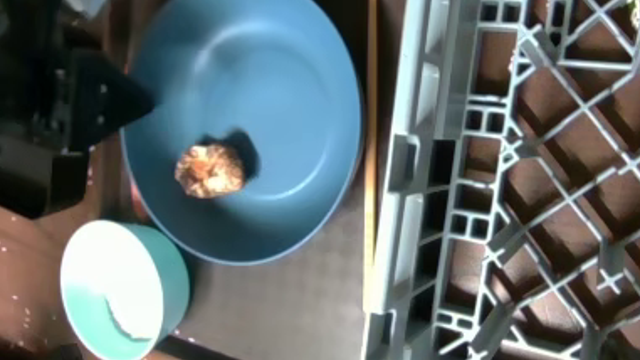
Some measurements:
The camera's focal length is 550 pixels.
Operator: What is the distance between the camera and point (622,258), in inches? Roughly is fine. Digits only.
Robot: 11
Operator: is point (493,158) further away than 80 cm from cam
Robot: No.
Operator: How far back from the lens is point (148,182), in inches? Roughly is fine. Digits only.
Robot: 17
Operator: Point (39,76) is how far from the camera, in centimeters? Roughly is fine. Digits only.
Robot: 34
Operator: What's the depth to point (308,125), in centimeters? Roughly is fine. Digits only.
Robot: 40
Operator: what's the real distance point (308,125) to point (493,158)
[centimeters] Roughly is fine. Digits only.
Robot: 13
